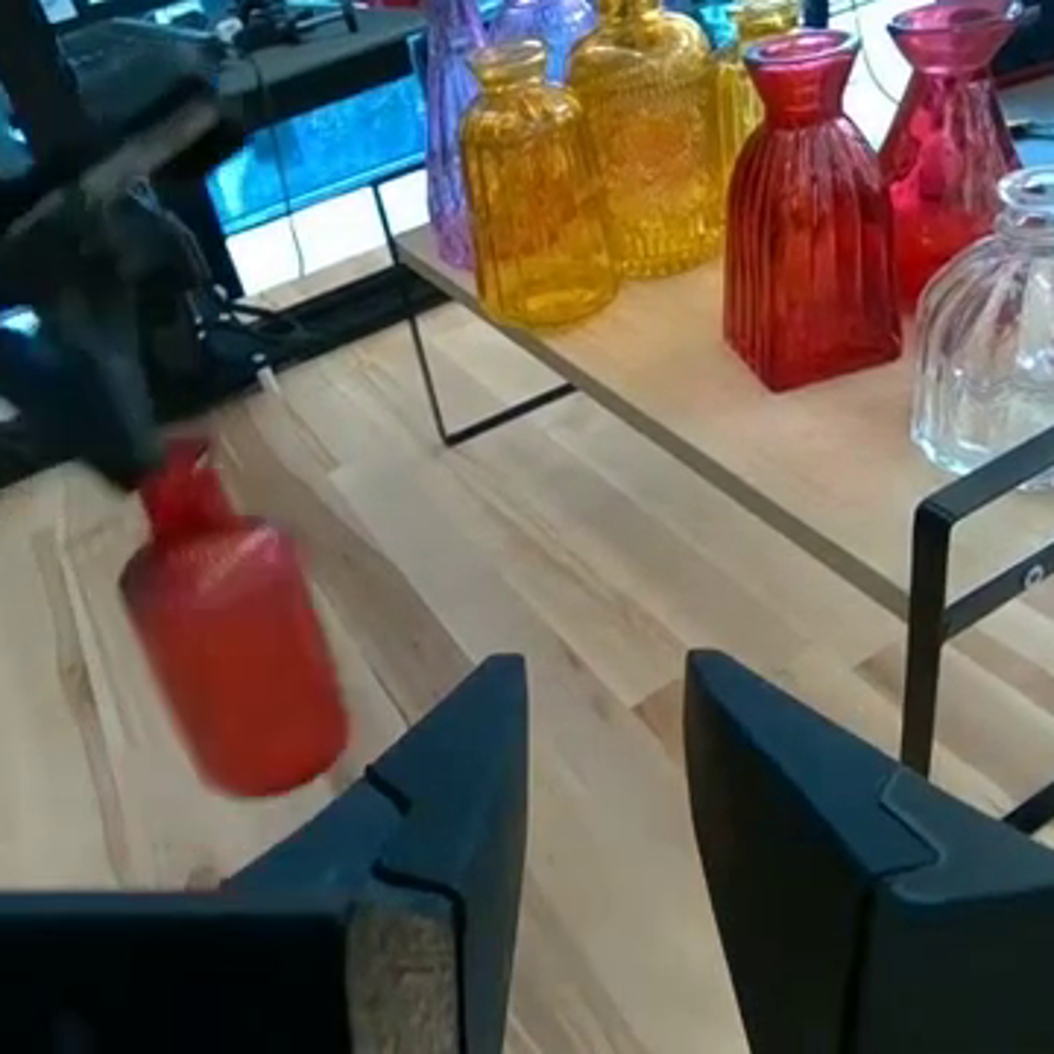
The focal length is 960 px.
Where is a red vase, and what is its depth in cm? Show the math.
Pixel: (229, 633)
Edge pixels: (144, 654), (305, 583)
Apparent span = √((305 − 144)² + (654 − 583)²) = 176 px
True span ≈ 5.7 cm
Depth = focal length × true span ÷ apparent span = 960 × 5.7 ÷ 176 = 31.1 cm
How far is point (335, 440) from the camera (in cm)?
67.8
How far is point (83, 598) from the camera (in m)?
0.588
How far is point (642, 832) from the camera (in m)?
0.385
